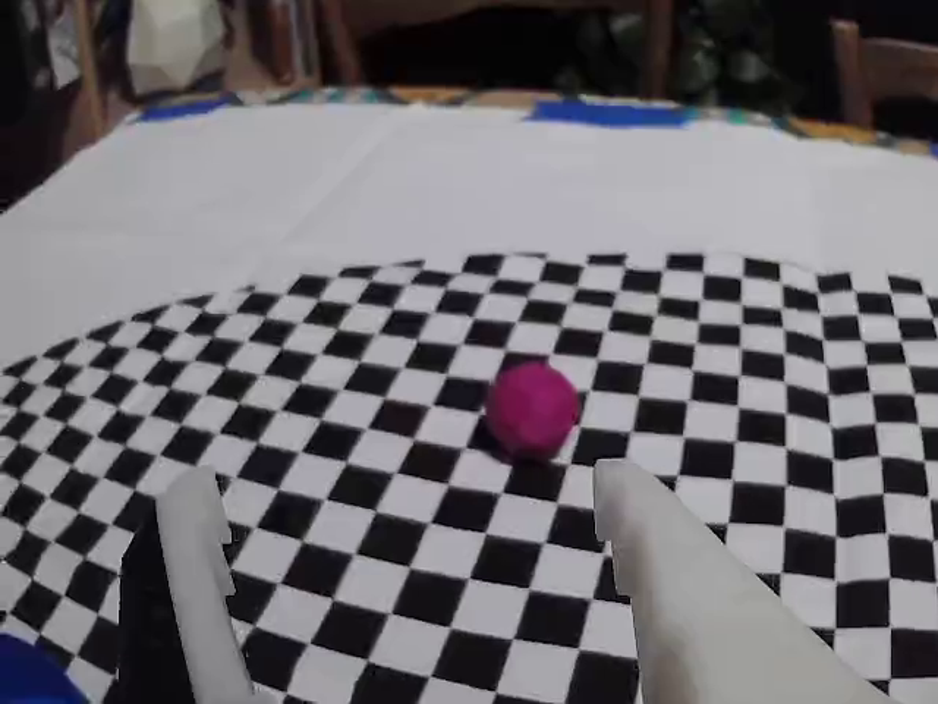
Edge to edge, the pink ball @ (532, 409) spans 32 mm.
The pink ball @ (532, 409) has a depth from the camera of 277 mm.
